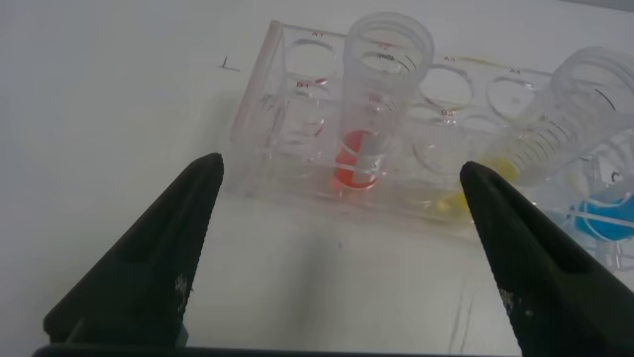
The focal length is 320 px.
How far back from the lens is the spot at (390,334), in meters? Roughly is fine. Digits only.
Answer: 0.18
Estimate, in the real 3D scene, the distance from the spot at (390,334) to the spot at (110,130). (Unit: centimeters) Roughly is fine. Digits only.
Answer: 23
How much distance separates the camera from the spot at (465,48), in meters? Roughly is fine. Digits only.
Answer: 0.27
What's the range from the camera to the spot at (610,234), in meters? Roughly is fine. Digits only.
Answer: 0.18
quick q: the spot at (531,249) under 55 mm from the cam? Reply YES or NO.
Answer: NO
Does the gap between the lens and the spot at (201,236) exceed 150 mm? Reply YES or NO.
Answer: NO
